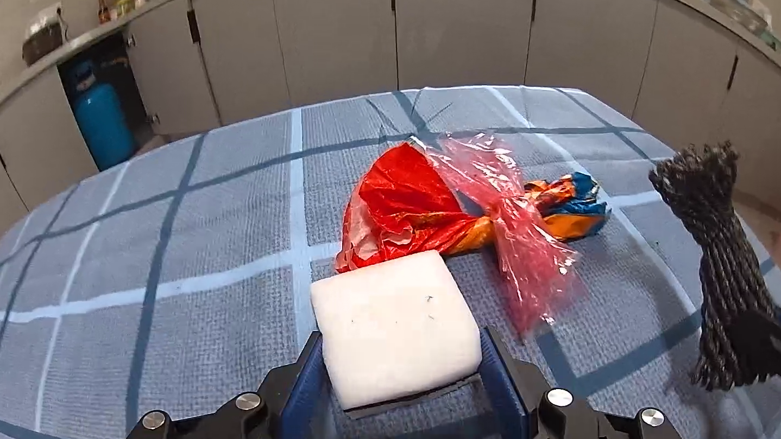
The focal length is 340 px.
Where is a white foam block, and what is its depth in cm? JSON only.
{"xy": [398, 328], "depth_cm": 11.7}
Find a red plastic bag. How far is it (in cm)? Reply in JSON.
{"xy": [402, 210], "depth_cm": 15.8}
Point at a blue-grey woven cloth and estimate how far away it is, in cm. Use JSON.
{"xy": [157, 284], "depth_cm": 16.7}
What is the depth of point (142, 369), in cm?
12.9
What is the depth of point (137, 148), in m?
1.29
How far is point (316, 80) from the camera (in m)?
1.07
